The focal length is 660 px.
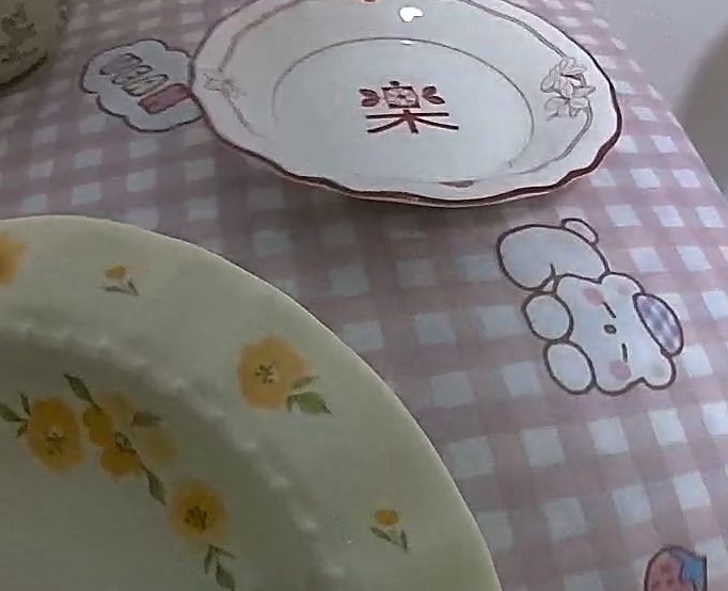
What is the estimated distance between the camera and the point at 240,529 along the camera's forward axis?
107 mm

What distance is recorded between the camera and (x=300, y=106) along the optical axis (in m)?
0.288

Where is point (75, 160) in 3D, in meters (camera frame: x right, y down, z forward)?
(-0.124, -0.066, 0.269)

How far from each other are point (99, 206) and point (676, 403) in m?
0.229

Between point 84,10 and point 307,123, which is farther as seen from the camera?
point 84,10

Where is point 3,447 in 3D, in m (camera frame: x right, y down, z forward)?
(-0.075, 0.027, 0.119)

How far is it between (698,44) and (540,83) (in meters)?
0.422

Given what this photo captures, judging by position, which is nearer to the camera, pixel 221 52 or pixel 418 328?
pixel 418 328

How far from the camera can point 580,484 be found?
18.8 cm

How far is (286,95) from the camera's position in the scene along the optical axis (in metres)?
0.290

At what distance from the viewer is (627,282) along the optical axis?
9.46 inches

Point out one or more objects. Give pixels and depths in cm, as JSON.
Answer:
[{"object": "pink checked tablecloth", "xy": [628, 433], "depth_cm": 20.0}]

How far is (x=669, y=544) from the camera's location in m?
0.177

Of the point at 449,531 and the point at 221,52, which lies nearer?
the point at 449,531

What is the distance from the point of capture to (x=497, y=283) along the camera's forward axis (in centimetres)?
23.3

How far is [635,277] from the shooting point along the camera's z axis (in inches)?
9.53

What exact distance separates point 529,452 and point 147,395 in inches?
4.99

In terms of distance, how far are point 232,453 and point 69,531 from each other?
4.6cm
